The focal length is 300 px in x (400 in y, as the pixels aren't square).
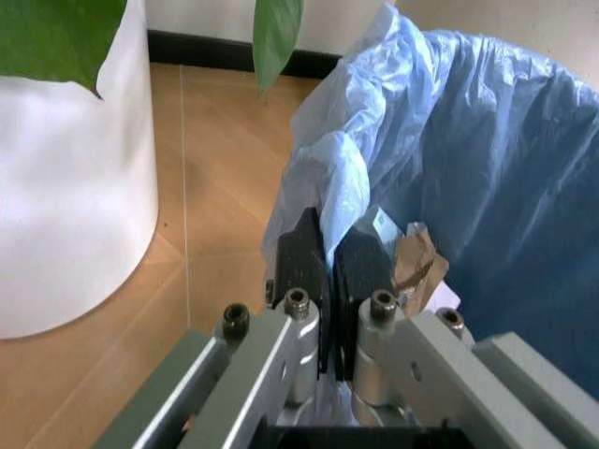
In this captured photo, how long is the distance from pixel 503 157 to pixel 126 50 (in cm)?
38.1

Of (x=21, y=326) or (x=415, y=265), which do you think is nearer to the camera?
(x=415, y=265)

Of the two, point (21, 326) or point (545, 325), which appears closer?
point (545, 325)

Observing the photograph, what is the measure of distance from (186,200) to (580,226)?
578 millimetres

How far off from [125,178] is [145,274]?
0.16 m

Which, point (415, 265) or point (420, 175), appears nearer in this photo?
point (420, 175)

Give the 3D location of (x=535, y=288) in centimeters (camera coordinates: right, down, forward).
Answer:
(18.0, 3.6, 23.0)

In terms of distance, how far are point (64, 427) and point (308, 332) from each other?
1.547 feet

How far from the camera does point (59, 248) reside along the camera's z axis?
367mm

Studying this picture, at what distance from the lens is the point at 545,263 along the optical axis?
0.22 meters

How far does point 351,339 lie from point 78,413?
1.541 feet

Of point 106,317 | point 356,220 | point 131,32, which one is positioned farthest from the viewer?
point 106,317

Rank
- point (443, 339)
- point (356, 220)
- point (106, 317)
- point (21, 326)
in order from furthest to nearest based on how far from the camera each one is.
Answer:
point (106, 317)
point (21, 326)
point (356, 220)
point (443, 339)

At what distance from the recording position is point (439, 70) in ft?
0.51

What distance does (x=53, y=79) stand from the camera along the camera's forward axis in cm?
18.4

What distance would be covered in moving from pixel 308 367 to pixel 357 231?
0.04 metres

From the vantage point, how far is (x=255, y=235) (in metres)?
0.61

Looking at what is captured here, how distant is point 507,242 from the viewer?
0.776 feet

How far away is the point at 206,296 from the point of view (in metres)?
0.53

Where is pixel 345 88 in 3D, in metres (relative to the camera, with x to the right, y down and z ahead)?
(0.021, -0.045, 0.133)

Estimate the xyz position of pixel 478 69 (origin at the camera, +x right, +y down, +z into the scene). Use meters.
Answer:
(0.097, -0.063, 0.163)

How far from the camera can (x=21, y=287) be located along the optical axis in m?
0.37

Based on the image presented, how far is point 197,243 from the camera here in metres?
0.57
